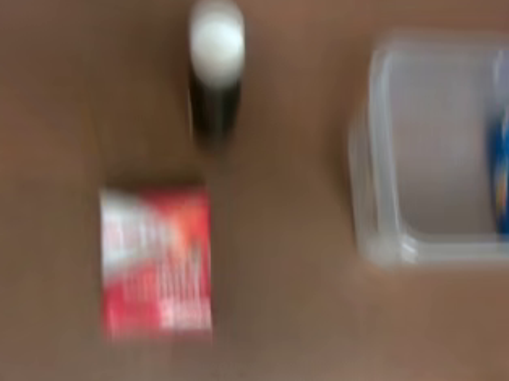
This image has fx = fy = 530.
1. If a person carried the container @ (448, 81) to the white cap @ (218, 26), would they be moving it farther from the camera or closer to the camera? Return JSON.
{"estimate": "closer"}
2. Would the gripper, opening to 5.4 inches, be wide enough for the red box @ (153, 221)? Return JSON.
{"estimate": true}
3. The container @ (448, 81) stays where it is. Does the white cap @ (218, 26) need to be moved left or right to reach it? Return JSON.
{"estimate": "right"}
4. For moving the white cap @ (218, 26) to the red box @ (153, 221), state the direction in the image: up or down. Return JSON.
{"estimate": "down"}
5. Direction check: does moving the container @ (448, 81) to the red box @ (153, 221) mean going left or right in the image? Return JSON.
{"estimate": "left"}
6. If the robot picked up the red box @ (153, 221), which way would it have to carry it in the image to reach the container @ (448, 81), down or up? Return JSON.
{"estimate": "up"}
